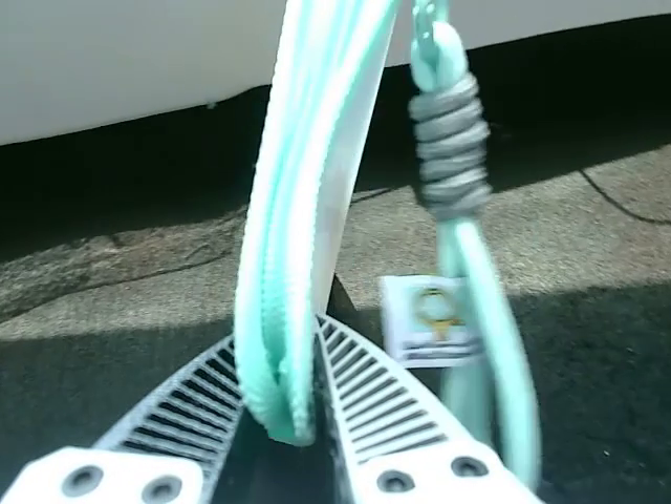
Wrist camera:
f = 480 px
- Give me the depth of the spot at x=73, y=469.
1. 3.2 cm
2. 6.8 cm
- 2
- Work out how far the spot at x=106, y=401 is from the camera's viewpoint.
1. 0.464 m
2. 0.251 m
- 2
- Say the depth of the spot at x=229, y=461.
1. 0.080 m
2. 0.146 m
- 1
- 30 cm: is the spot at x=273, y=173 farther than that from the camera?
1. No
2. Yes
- 1
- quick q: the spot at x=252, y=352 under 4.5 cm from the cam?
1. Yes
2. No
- 2
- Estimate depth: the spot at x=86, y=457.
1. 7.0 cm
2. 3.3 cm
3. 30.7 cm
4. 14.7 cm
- 1
